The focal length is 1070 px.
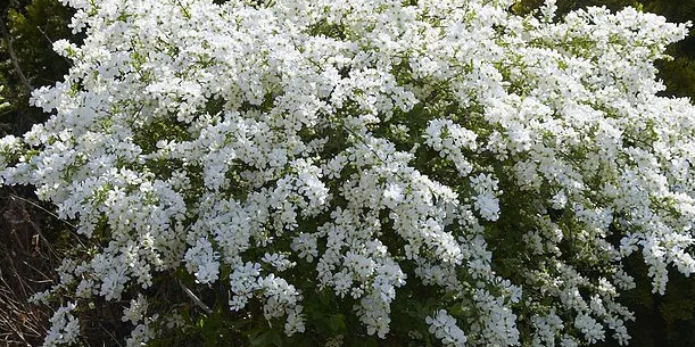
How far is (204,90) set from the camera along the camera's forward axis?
319cm

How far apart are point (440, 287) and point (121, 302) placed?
5.04 ft

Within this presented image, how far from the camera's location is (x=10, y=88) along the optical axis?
209 inches

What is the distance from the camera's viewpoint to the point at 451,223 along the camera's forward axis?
3.21 meters

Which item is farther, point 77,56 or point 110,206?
point 77,56

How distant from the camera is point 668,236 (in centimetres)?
331

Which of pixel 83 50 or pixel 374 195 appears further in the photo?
pixel 83 50

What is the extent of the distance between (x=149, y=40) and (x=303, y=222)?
814mm

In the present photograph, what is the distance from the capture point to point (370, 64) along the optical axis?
11.0 ft

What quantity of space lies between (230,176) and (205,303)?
94 cm

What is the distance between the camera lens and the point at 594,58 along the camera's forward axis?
3.83m

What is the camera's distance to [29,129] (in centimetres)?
529

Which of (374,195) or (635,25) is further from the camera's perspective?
(635,25)

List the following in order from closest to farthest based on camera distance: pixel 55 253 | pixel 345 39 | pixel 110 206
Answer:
pixel 110 206, pixel 345 39, pixel 55 253

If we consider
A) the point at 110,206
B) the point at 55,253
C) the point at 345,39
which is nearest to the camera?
the point at 110,206

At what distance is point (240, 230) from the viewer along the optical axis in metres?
2.91

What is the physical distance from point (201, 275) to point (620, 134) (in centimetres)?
136

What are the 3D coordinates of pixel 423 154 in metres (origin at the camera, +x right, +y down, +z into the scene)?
(0.23, -0.06, 3.23)

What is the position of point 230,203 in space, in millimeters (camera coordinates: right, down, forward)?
(-330, 84, 3015)

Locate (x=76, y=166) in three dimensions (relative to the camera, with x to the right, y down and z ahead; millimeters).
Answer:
(-792, -20, 3141)

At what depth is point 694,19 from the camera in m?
4.53

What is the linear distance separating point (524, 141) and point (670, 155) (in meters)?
0.64

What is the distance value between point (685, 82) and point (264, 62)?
209 centimetres
